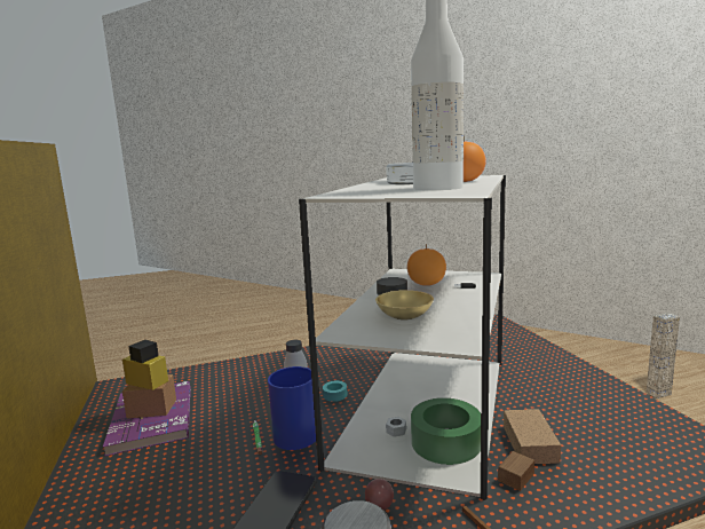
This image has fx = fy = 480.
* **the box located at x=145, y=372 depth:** 88 cm
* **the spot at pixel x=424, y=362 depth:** 108 cm
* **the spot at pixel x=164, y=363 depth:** 90 cm
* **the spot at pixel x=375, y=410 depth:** 90 cm
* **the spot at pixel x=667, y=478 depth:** 68 cm
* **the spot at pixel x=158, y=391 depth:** 89 cm
